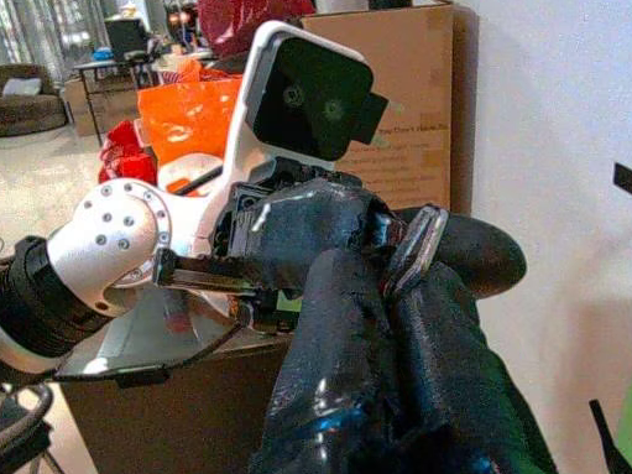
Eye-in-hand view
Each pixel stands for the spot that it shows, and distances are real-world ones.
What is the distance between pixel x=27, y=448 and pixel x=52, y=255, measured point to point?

Roughly 29.5 in

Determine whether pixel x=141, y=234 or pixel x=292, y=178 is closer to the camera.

Pixel x=292, y=178

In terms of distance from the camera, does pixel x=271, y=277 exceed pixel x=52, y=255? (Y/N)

N

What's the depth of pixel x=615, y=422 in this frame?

Roughly 16.3 in

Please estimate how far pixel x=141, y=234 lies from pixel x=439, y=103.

Roughly 17.7 in

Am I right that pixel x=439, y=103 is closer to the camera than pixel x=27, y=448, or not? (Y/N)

Y

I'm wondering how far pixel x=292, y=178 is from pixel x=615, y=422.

Roughly 15.2 in

